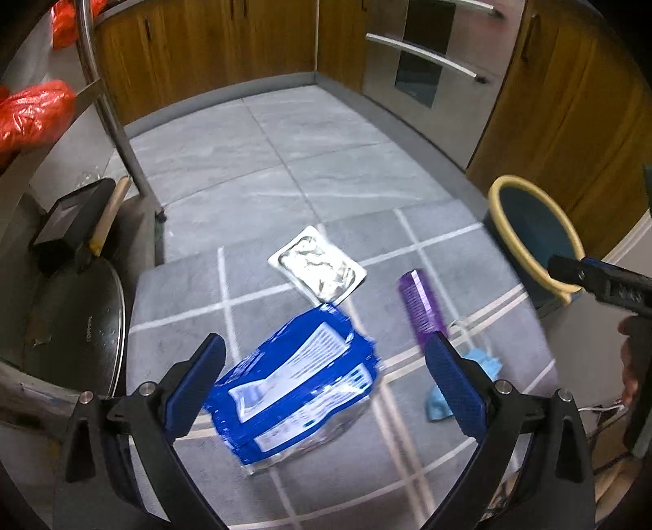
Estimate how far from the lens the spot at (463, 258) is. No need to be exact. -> 12in
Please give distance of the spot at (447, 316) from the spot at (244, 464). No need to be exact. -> 11in
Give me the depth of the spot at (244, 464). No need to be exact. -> 7in
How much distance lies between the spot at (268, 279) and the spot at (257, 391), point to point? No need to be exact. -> 5in
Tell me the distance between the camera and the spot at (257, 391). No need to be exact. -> 8in
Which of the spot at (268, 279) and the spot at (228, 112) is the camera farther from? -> the spot at (228, 112)
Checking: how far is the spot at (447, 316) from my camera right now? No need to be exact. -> 11in
